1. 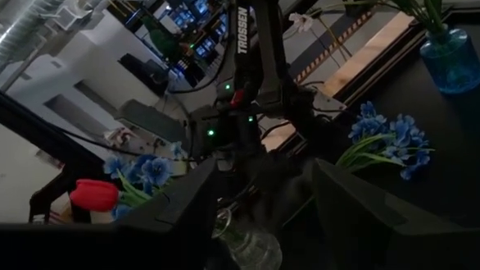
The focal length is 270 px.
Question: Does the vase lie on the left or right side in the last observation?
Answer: Right.

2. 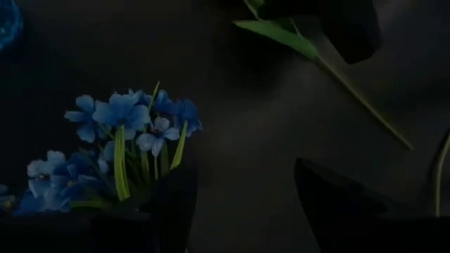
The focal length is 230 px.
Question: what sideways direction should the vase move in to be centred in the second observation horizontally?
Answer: Right.

